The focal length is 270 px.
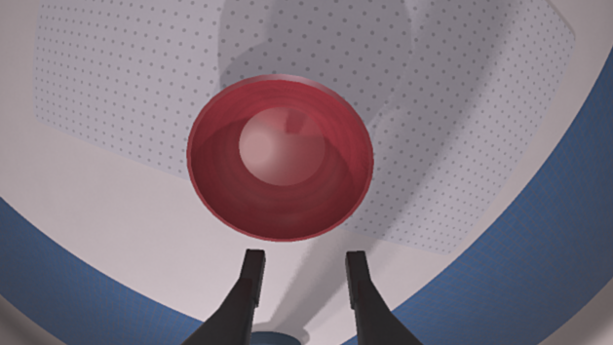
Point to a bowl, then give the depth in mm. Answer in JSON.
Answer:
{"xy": [280, 158], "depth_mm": 190}

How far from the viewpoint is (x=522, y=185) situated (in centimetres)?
21.3

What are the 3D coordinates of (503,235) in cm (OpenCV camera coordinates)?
(98.2, 31.3, 109.0)

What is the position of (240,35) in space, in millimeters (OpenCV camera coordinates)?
(-41, -85, 152)

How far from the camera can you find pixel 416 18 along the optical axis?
0.477ft

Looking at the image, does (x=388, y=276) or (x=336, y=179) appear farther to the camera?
(x=388, y=276)

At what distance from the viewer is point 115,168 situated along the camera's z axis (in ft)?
0.653

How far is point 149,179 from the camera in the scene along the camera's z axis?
205 mm

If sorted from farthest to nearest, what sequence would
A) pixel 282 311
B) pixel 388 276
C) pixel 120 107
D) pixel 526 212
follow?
pixel 526 212 > pixel 282 311 > pixel 388 276 > pixel 120 107

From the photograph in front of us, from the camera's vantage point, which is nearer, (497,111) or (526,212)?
(497,111)

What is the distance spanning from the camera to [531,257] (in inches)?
47.71

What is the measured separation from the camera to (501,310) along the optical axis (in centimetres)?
150.5

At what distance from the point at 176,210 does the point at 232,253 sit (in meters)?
0.067

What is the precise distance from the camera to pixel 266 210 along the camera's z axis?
0.196 meters

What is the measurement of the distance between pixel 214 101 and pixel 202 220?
5.02 inches

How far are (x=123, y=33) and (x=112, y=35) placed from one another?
0.034 feet

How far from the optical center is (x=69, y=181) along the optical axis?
8.10 inches

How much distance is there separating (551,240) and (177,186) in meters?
1.896
